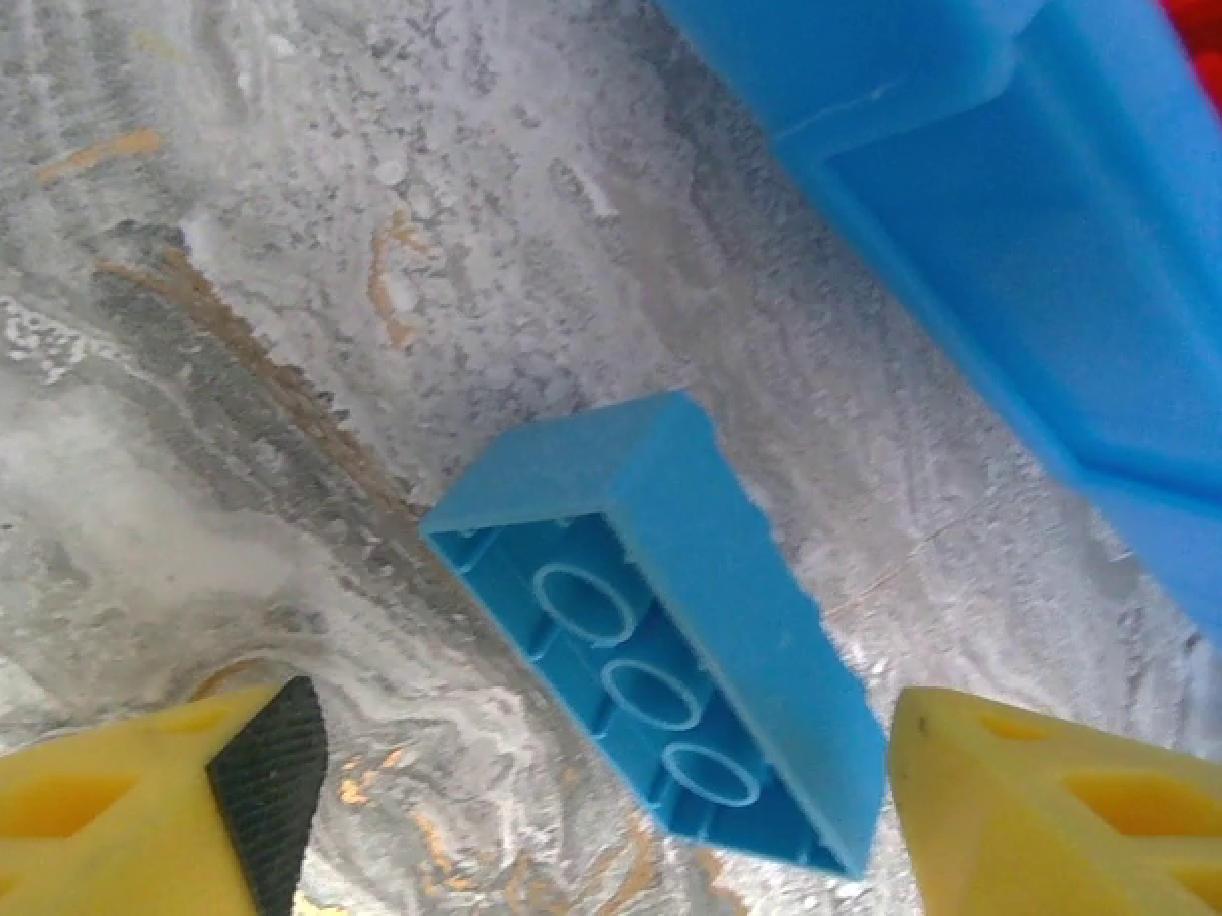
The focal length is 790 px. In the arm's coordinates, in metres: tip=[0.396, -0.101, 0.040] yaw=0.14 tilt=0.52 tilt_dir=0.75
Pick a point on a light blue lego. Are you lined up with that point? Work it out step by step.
Light blue lego: pixel (625, 633)
Going straight down, the gripper lands at: (558, 685)
Offset right in the picture ≈ 0.002 m
Offset up in the picture ≈ 0.013 m
Picture right, in the arm's axes = (cos(yaw), sin(yaw)) = (cos(0.14), sin(0.14)) = (0.990, 0.140)
Picture up, in the arm's axes = (-sin(yaw), cos(yaw)) = (-0.140, 0.990)
Move = offset right × picture right + offset up × picture up = 0.002 × (0.990, 0.140) + 0.013 × (-0.140, 0.990) = (0.000, 0.013) m
Goal = tip + move = (0.396, -0.101) + (0.000, 0.013) = (0.396, -0.088) m
Distance to move = √(0.000² + 0.013²) = 0.013 m
Lined up (within 0.02 m)? 0.013 < 0.02, so yes
